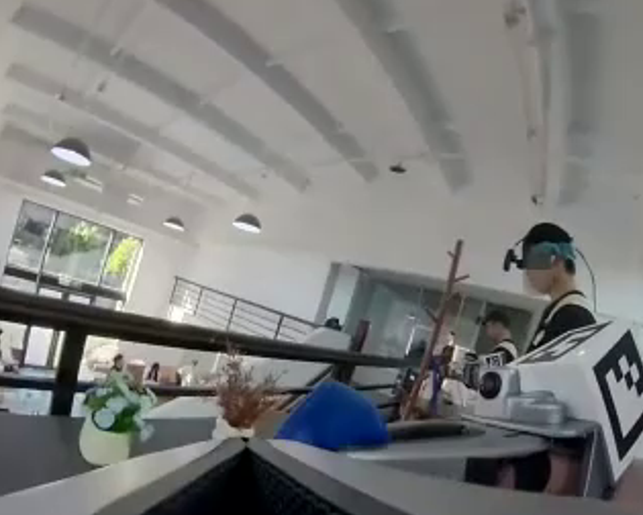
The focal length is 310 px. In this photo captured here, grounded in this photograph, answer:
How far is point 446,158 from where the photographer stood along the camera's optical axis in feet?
14.30

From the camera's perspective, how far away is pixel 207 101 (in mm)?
4401

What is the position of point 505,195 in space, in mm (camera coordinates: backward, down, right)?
(-4650, -971, 2824)

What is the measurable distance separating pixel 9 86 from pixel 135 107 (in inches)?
97.70

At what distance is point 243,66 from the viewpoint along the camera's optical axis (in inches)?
130.57

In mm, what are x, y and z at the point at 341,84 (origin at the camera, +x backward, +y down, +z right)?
(-3697, -2125, 319)

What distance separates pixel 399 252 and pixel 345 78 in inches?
113.97

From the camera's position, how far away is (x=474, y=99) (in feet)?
10.66

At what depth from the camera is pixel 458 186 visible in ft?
16.48

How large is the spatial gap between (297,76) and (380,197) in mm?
2659

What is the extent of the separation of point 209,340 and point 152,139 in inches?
221.54

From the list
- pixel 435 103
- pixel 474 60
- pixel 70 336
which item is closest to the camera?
pixel 70 336

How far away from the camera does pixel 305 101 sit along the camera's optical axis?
4.10 meters

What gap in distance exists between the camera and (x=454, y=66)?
2.91 meters

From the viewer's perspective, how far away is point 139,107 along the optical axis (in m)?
4.46

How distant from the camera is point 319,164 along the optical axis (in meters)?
5.69

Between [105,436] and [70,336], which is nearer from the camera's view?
[105,436]

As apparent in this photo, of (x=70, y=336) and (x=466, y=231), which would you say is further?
(x=466, y=231)

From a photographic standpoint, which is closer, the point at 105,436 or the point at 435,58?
the point at 105,436

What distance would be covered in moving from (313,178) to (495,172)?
336.3cm

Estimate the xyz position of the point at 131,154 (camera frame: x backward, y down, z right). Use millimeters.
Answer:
(-5826, -2401, -4025)

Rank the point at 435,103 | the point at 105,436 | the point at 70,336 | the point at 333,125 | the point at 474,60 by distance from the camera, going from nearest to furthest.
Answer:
1. the point at 105,436
2. the point at 70,336
3. the point at 474,60
4. the point at 435,103
5. the point at 333,125

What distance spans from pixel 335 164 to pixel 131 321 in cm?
516.7
